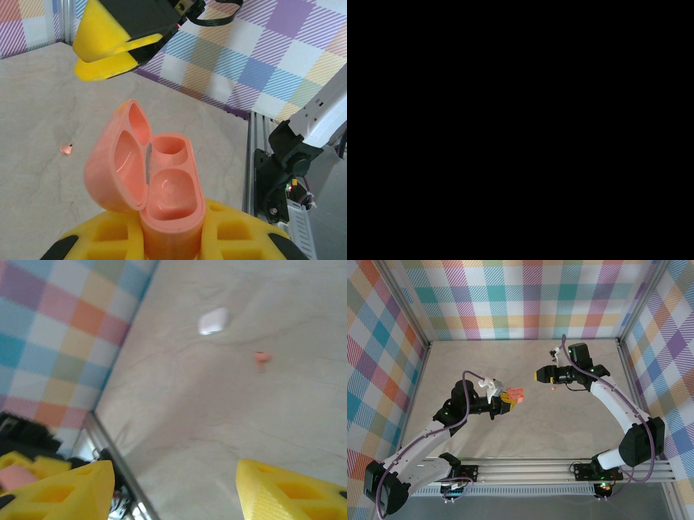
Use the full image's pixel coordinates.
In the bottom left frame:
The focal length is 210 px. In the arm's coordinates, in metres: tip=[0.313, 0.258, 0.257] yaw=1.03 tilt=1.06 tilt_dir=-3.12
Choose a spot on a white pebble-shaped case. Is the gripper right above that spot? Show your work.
White pebble-shaped case: at (213, 320)
Spot straight below the gripper: (313, 472)
Gap right in the picture ~ -0.102 m
Gap up in the picture ~ 0.273 m
Picture right, in the arm's axes = (cos(yaw), sin(yaw)) = (cos(1.03), sin(1.03)) = (0.515, 0.857)
Picture up, in the arm's axes = (-sin(yaw), cos(yaw)) = (-0.857, 0.515)
Move = gap right * picture right + gap up * picture up = -0.102 * (0.515, 0.857) + 0.273 * (-0.857, 0.515) = (-0.286, 0.053) m
Goal = tip + move = (0.313, 0.258) + (-0.286, 0.053) = (0.027, 0.311) m
Length of the move = sqrt((-0.286)**2 + 0.053**2) = 0.291 m
Lined up (within 0.02 m)? 0.291 >= 0.02, so no
